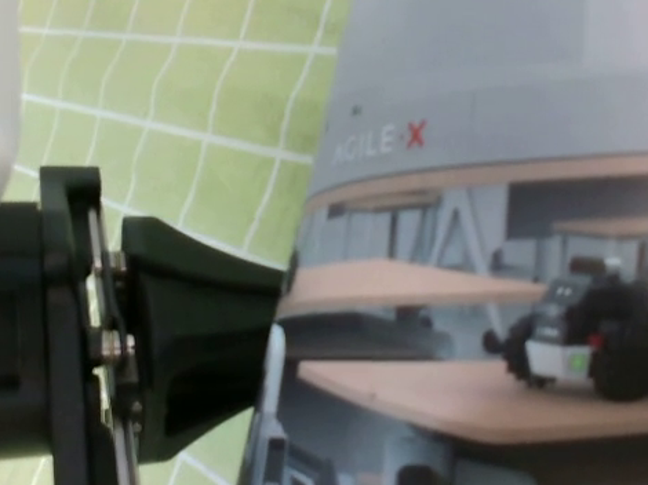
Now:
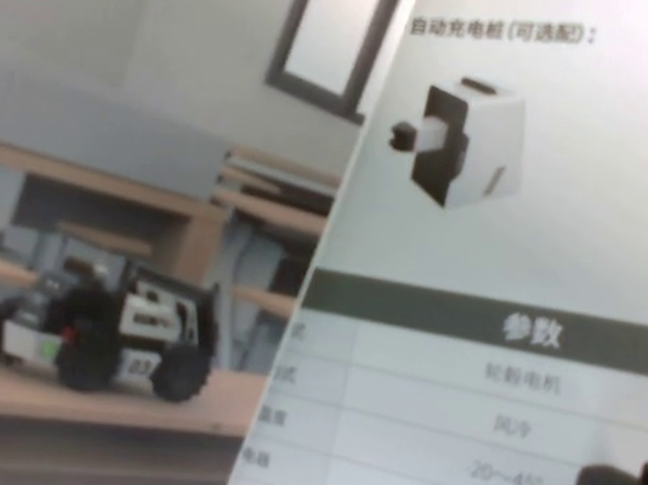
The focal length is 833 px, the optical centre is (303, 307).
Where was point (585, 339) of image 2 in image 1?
out of view
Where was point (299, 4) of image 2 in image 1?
out of view
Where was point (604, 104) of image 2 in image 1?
out of view
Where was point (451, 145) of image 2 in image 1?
out of view
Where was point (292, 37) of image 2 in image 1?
out of view
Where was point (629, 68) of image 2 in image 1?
out of view
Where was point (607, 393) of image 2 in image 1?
out of view
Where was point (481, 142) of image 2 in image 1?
out of view
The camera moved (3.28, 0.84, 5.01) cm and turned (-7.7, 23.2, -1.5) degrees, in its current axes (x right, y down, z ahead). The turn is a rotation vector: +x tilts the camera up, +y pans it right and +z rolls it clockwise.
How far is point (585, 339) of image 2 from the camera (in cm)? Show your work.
Same point in image 1: out of view, so can't triangulate
Estimated depth ~ 14.9 cm
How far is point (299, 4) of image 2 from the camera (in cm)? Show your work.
Same point in image 1: out of view, so can't triangulate
Estimated depth ~ 15.4 cm
